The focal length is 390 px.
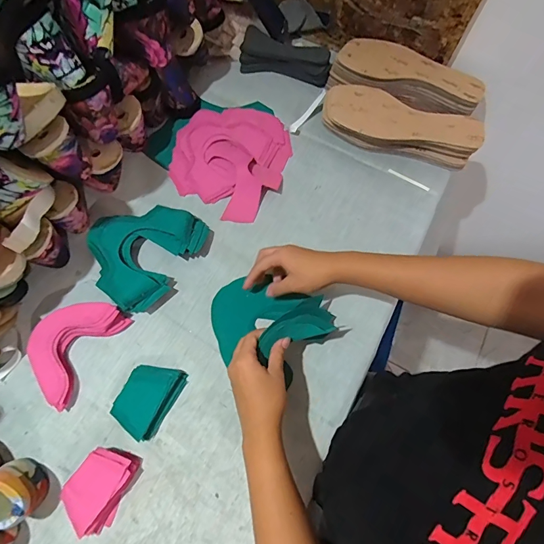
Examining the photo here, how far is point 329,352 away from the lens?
535 mm

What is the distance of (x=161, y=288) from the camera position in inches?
21.29

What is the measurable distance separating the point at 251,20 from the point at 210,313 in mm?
524

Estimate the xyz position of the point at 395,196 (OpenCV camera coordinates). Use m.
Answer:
(0.198, -0.121, 0.623)

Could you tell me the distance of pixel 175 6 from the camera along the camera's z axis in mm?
574

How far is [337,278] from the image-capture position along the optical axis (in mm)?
473

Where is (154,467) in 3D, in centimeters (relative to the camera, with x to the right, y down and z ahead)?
(-14.7, 24.4, 48.4)

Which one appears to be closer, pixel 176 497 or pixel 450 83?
pixel 176 497

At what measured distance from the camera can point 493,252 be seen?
1.005 meters

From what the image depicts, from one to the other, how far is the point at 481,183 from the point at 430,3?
413mm

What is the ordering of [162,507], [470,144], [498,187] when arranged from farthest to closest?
[498,187] > [470,144] > [162,507]

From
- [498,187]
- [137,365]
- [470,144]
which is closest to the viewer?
[137,365]

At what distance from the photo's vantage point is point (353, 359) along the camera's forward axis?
533 millimetres

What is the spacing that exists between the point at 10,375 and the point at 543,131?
0.934 m

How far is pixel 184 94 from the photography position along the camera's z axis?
64.0 cm

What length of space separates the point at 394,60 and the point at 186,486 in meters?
0.709

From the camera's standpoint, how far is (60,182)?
52.7 centimetres

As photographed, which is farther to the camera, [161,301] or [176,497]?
[161,301]

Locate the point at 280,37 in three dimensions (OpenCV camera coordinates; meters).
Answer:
(0.016, -0.420, 0.695)

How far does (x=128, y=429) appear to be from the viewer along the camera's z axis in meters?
0.480

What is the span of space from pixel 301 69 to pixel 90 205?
0.421 meters

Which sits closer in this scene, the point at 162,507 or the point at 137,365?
the point at 162,507

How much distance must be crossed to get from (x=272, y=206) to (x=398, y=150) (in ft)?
0.752
